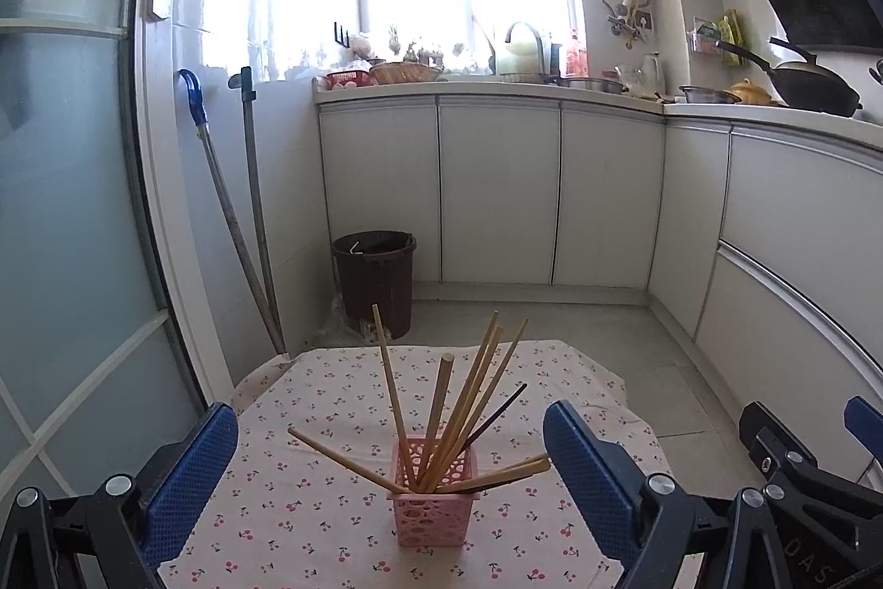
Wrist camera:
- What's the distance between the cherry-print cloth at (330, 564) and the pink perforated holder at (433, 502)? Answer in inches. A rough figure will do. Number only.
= 5
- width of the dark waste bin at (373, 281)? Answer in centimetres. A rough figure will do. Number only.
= 22
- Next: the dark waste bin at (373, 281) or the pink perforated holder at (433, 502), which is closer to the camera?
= pink perforated holder
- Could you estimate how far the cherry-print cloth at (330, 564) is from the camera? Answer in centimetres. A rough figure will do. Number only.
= 31
